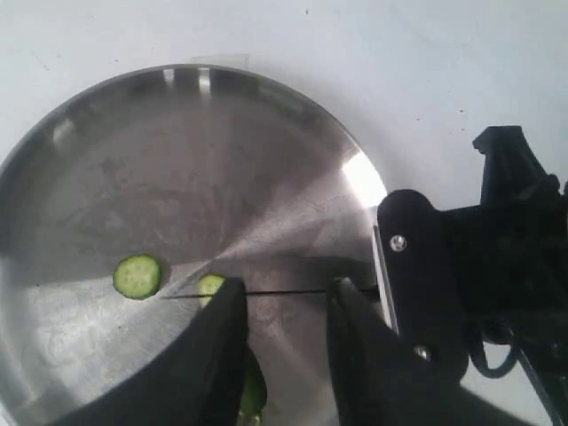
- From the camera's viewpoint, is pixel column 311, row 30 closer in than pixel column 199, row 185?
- No.
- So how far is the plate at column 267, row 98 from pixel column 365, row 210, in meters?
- Roughly 0.107 m.
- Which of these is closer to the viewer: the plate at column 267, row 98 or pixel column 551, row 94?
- The plate at column 267, row 98.
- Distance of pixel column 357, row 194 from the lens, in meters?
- Roughly 0.316 m.
